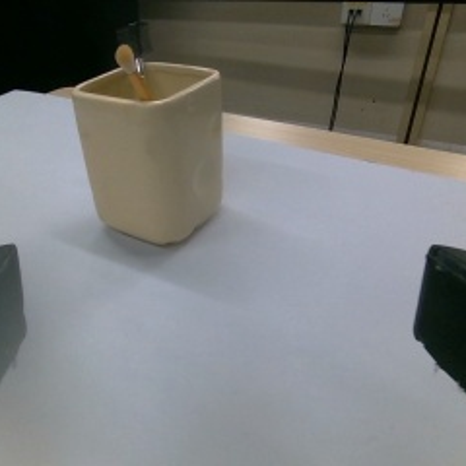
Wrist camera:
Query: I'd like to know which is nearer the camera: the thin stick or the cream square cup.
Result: the thin stick
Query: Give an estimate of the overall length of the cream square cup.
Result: 135 mm
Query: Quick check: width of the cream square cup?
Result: 95 mm
